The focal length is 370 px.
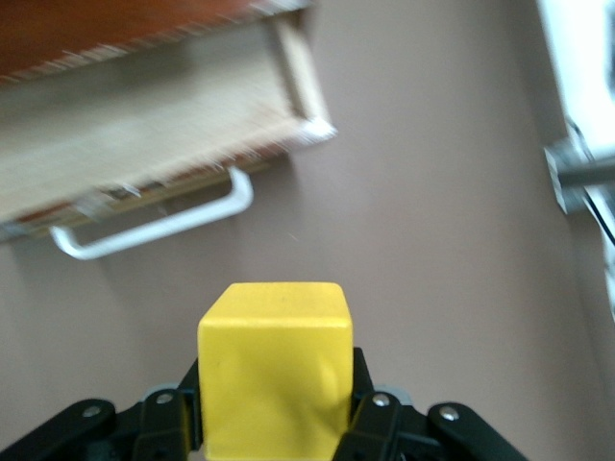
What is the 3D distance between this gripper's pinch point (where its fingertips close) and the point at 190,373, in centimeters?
4.6

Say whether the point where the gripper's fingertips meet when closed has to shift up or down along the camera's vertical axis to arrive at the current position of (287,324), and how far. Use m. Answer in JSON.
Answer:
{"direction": "up", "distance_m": 0.029}

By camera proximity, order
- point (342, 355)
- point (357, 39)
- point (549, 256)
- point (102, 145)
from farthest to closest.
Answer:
1. point (549, 256)
2. point (357, 39)
3. point (102, 145)
4. point (342, 355)

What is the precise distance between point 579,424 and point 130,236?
25.73 inches

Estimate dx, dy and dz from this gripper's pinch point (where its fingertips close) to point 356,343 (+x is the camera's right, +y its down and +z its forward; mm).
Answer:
(74, 90, 336)

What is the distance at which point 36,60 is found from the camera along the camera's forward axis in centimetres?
24.9

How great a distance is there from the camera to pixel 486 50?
497 millimetres

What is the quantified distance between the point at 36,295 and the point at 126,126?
0.271 meters

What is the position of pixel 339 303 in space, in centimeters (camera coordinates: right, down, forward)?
(1.2, 2.8, 14.4)

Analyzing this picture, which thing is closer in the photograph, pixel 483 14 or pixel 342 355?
pixel 342 355

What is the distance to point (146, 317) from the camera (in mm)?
471

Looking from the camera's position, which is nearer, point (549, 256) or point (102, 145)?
point (102, 145)

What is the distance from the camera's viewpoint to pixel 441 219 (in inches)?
19.78

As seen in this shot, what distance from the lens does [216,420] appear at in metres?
0.124

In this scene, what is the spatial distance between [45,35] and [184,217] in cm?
15.7

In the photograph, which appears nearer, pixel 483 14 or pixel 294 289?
pixel 294 289

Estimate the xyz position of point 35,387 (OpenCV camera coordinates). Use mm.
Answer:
(-344, 195, 462)

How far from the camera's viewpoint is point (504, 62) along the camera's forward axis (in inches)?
19.70

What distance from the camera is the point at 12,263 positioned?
1.482ft

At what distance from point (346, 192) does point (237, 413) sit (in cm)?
38.7

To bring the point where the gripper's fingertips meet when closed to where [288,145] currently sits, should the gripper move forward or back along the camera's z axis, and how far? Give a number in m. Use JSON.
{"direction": "forward", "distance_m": 0.173}

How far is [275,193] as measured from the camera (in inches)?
18.85

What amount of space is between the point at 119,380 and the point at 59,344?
87 mm

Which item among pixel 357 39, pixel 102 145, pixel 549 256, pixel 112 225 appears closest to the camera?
pixel 102 145

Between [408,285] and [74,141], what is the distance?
1.365ft

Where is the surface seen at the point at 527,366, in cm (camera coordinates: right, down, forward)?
(31.0, 19.2, 52.6)

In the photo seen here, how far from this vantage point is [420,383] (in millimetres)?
511
